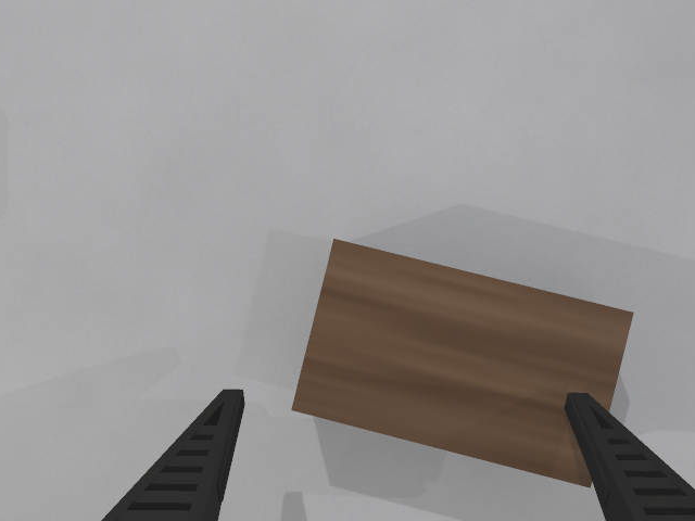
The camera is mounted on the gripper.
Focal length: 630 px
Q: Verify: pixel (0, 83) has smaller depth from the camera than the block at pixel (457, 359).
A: no
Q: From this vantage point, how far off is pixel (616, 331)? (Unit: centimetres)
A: Pixel (616, 331) sits about 13.0 cm away.
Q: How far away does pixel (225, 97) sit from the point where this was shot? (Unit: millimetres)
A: Pixel (225, 97) sits about 162 mm away.
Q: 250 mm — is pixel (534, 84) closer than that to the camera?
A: yes
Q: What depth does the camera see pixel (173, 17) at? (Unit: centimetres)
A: Its depth is about 16.3 cm.
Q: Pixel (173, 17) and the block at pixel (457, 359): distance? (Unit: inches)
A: Roughly 4.4 in.
